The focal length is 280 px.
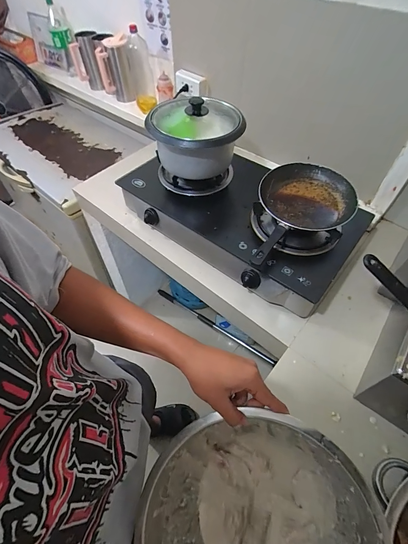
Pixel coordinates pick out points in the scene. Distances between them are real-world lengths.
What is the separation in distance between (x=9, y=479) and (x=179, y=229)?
25.83 inches

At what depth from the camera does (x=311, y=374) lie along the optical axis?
2.013 feet

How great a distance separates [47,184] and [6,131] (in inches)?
21.59

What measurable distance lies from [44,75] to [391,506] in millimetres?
2101

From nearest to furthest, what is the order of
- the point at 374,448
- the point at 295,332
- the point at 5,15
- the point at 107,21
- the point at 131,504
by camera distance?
the point at 131,504, the point at 374,448, the point at 295,332, the point at 107,21, the point at 5,15

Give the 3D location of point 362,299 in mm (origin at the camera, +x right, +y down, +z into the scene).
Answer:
(410, 71, 718)

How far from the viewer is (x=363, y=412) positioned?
55.9 cm

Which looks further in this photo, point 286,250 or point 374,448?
point 286,250

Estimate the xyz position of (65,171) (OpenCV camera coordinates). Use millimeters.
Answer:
(-585, -425, 1174)

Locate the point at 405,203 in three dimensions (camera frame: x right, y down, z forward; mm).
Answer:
(588, -200, 810)

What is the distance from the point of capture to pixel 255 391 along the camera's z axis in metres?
0.352

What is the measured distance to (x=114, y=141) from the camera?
1.314 meters

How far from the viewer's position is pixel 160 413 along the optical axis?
1204 mm

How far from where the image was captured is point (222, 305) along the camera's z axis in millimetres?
739

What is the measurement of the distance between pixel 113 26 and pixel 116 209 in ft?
2.802

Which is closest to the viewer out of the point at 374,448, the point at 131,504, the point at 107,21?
the point at 131,504

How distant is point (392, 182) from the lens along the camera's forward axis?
800 millimetres

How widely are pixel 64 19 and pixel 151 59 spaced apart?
0.519m

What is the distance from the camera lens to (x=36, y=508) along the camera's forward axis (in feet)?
0.628

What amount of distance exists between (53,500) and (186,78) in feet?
3.886

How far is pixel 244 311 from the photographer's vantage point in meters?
0.707

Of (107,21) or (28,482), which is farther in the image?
(107,21)

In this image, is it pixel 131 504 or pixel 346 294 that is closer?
pixel 131 504
